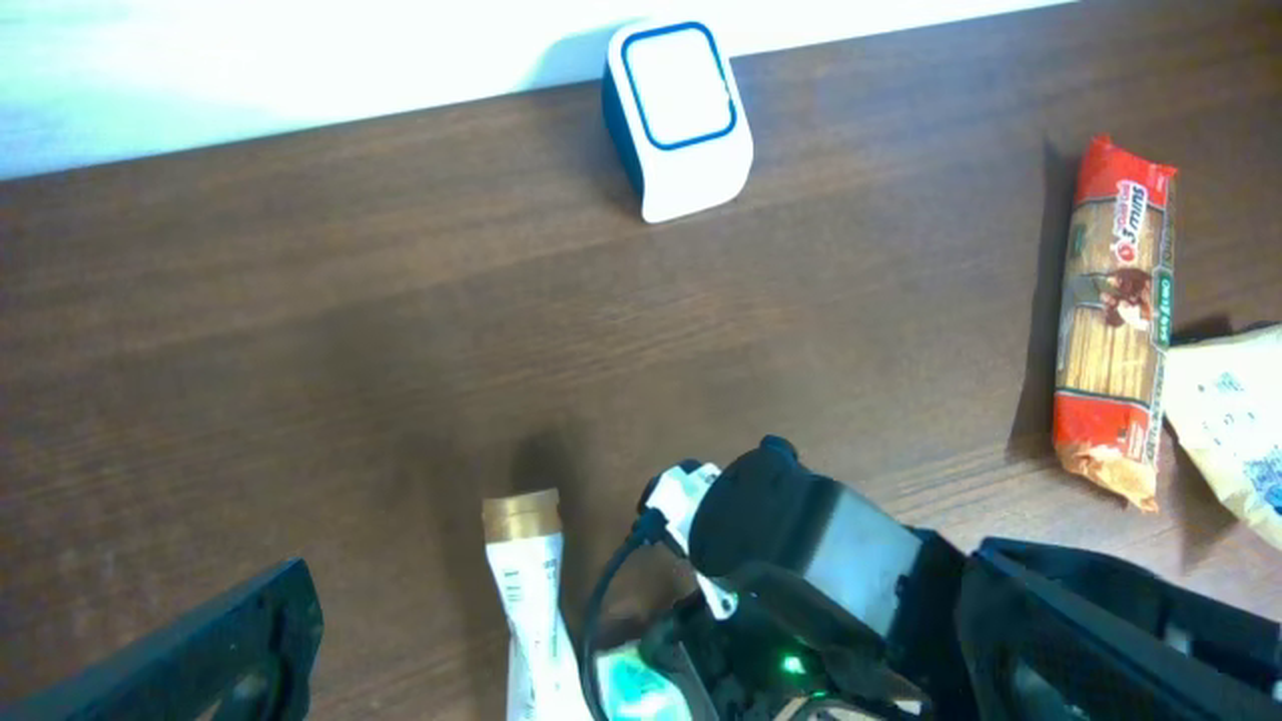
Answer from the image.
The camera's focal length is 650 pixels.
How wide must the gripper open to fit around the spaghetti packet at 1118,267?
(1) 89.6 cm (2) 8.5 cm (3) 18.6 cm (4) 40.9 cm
2
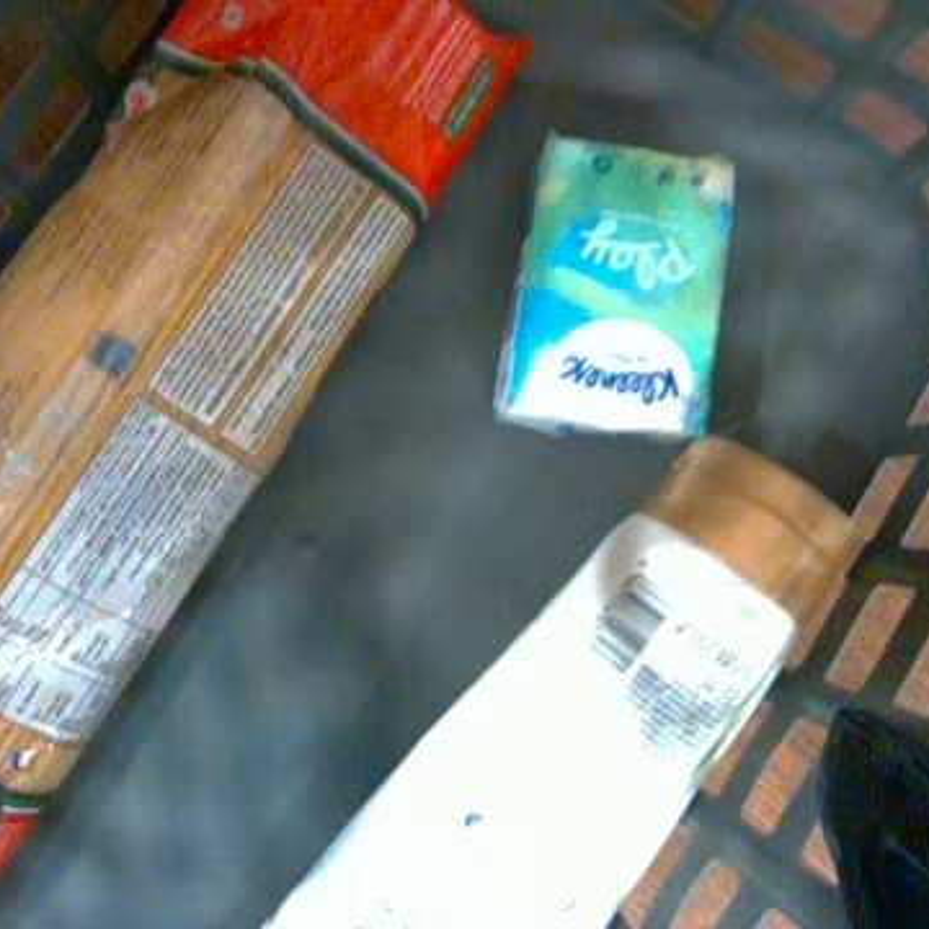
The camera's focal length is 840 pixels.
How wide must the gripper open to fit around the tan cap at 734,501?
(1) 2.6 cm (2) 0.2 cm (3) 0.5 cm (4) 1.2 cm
1
